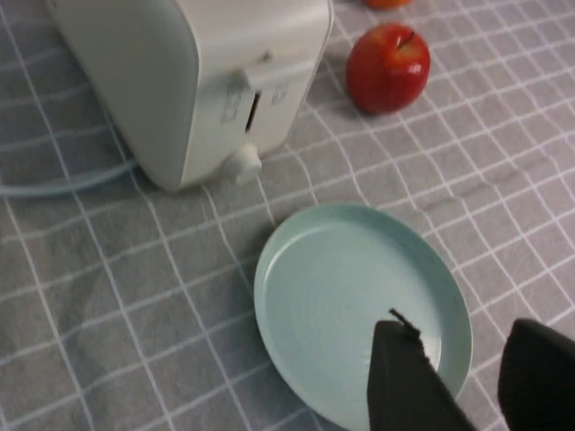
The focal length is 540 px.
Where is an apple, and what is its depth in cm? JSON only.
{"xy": [387, 63], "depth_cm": 50.0}
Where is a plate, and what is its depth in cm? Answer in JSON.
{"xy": [348, 267], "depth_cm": 46.4}
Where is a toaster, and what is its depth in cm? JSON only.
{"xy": [199, 64], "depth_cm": 31.4}
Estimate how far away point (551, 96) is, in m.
0.698
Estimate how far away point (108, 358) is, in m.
0.368
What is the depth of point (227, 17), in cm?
31.7
